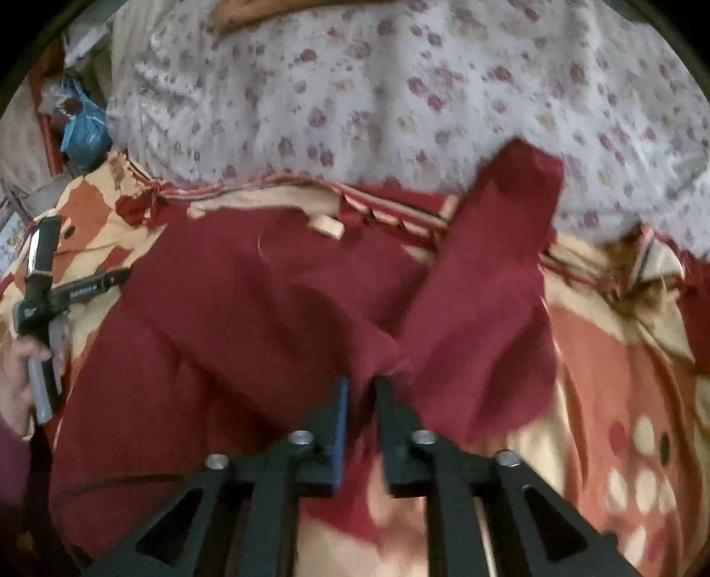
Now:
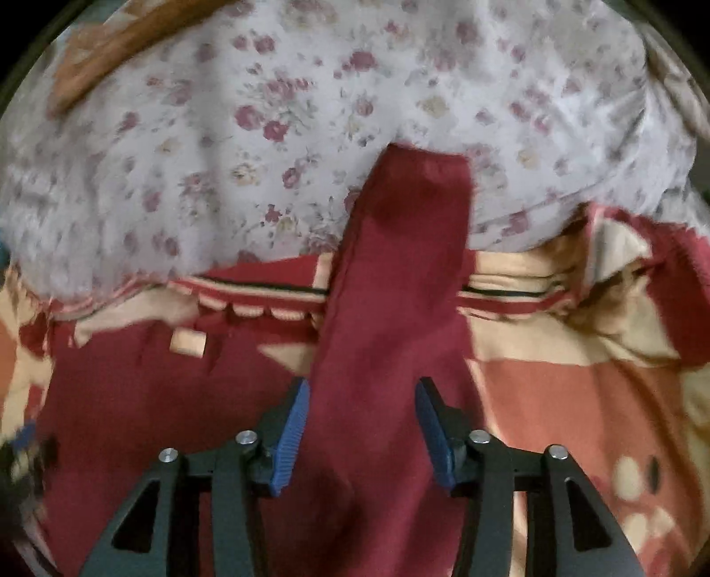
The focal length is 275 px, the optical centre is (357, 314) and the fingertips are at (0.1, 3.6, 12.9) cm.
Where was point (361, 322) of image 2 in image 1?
[470, 251]
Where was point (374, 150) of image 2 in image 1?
[502, 137]
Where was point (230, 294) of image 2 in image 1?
[372, 202]
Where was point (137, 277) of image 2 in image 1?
[281, 173]
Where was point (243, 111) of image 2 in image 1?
[414, 81]
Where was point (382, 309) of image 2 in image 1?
[487, 245]
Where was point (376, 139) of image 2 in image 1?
[504, 131]
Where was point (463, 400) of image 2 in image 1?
[536, 320]
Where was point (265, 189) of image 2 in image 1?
[420, 139]
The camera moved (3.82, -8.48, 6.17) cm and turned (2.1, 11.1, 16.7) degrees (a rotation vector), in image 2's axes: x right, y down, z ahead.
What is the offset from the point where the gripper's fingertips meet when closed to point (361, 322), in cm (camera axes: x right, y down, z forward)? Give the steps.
Match in image 1: (470, 251)
Lens distortion: too large to triangulate
Depth ≈ 20.4 cm
Right of the camera = (x − centre x) × depth / focal length = (361 − 357) × 20.4 / 275 = 0.3 cm
Down from the camera = (y − centre y) × depth / focal length = (322 − 314) × 20.4 / 275 = 0.6 cm
Offset = (right, down, depth) − fingertips = (0.3, 0.6, 20.4) − (0.1, 3.6, 12.9) = (0.2, -3.0, 7.5) cm
Would closing now pinch that exact spot? no
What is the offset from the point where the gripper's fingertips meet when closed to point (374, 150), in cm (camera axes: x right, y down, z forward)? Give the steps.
Match in image 1: (502, 137)
Lens distortion: too large to triangulate
Depth ≈ 18.6 cm
Right of the camera ≈ 1.3 cm
Down from the camera ≈ -12.8 cm
Offset = (right, down, depth) − fingertips = (1.3, -12.8, 18.6) − (0.1, 3.6, 12.9) = (1.2, -16.4, 5.7) cm
Would closing now pinch that exact spot? no
